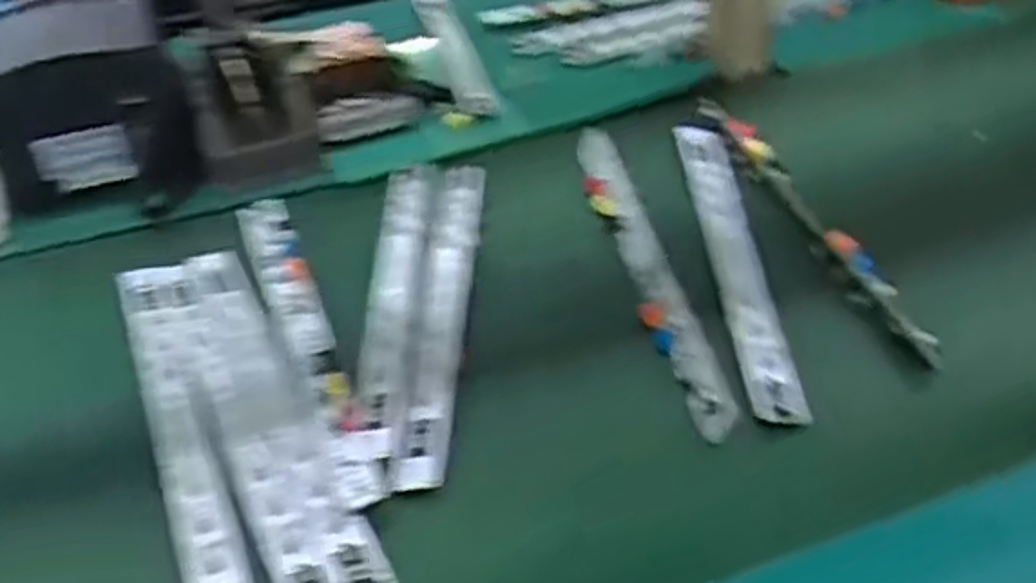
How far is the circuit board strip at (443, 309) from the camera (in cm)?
59.4
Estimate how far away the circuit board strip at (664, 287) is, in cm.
60.6
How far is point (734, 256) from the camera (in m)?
0.612
